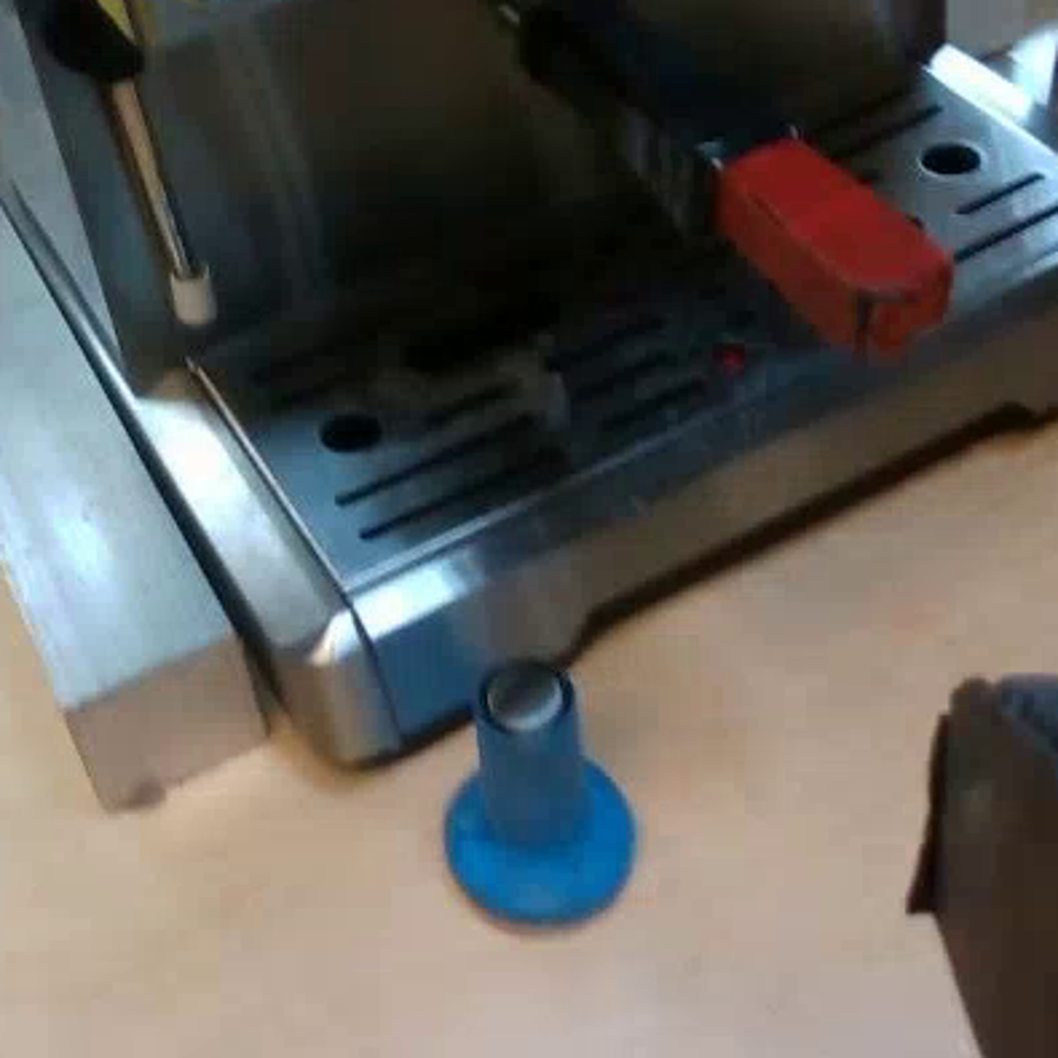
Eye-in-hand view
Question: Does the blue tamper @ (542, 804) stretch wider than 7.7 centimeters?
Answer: No.

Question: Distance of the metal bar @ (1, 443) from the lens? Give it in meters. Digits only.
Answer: 0.506

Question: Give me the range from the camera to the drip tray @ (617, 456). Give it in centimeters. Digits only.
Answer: 46.1

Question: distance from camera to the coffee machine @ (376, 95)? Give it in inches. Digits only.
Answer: 19.3

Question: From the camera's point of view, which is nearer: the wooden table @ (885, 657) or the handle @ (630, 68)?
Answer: handle

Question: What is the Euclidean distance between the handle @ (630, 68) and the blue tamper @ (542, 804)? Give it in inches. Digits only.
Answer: 7.0

